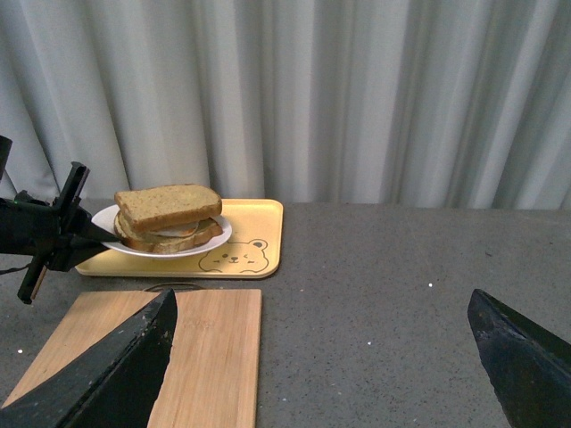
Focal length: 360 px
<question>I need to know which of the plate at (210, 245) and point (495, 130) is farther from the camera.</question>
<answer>point (495, 130)</answer>
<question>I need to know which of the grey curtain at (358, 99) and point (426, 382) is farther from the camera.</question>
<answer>the grey curtain at (358, 99)</answer>
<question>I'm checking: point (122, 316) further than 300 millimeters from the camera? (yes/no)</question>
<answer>yes</answer>
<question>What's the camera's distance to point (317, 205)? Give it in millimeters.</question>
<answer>727 millimeters</answer>
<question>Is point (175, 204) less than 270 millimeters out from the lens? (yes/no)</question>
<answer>no</answer>
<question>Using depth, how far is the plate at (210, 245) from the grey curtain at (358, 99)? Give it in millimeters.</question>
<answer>378 millimeters</answer>
